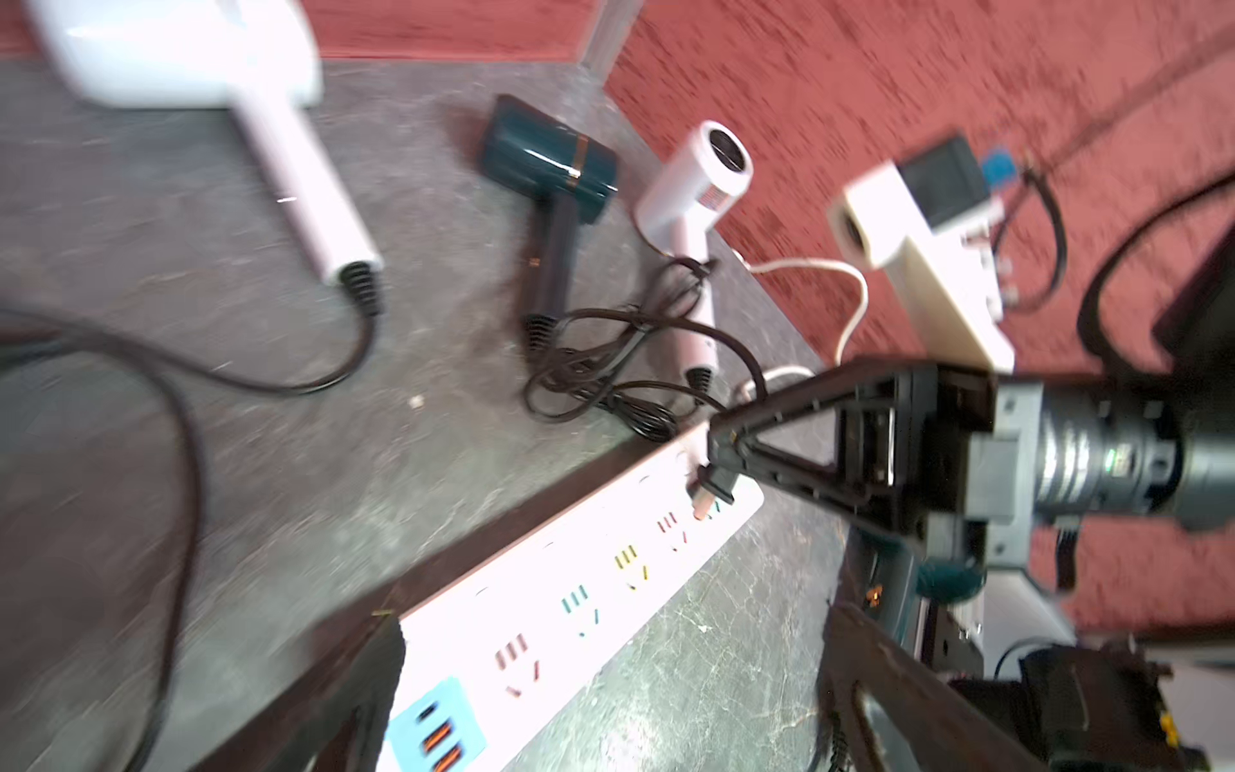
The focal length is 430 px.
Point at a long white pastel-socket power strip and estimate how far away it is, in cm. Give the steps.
Position in the image: (512, 639)
Edge pixels: (497, 554), (605, 662)
Size in pixels = √((605 - 497)² + (662 - 554)²) = 153 px
True size ≈ 8.2 cm
Distance = focal length × true size / size in pixels = 430 × 8.2 / 153 = 23.0 cm
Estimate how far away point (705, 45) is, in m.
0.551
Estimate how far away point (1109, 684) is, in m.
0.297
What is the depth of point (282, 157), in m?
0.267
